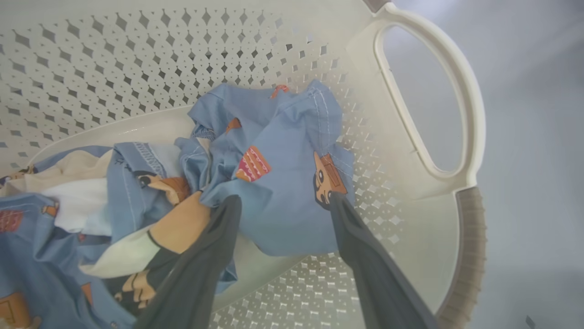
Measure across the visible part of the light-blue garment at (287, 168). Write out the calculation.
True size ≈ 12.4 cm
Endpoints: (185, 172), (351, 166)
Size in the image = √((351 - 185)² + (172 - 166)²) = 166 px
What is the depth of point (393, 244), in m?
0.15
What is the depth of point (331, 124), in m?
0.16
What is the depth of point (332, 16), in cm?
14.3
